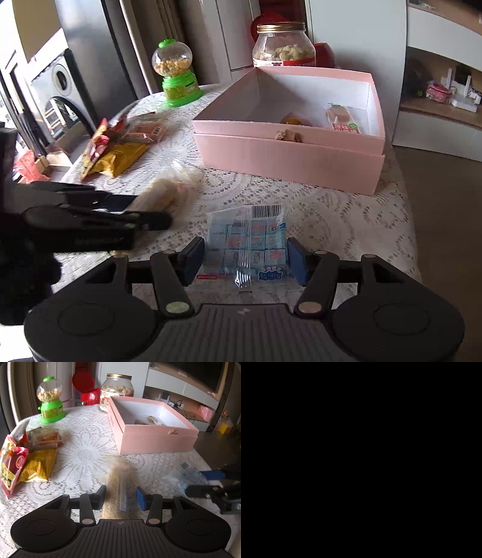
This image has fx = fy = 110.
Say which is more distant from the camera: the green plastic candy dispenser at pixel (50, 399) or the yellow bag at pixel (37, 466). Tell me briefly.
The green plastic candy dispenser, it's more distant.

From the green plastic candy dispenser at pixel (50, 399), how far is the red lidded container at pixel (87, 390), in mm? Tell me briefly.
I get 528 mm.

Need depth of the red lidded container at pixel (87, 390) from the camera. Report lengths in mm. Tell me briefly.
It's about 666 mm away.

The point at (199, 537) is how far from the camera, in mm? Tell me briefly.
Close to 38 mm.

